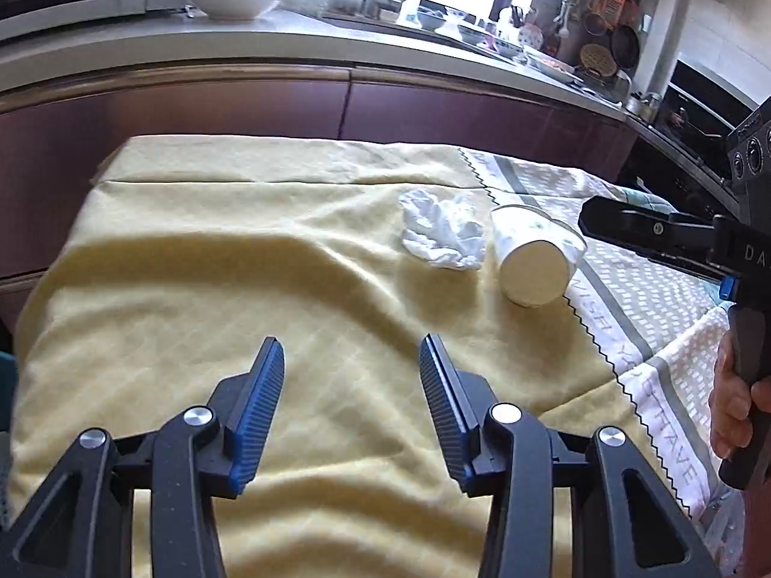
Prompt: Measure the width of the tissue at x=442, y=229 from the image. Give it in m. A rough figure will do.
Response: approximately 0.06 meters

Prompt: For the log: distance between the paper cup at x=538, y=251 and the tissue at x=442, y=229 in m? A rough figure will do.
Response: approximately 0.08 meters

Prompt: Which is nearer in depth, the tissue at x=442, y=229 or the paper cup?
Response: the paper cup

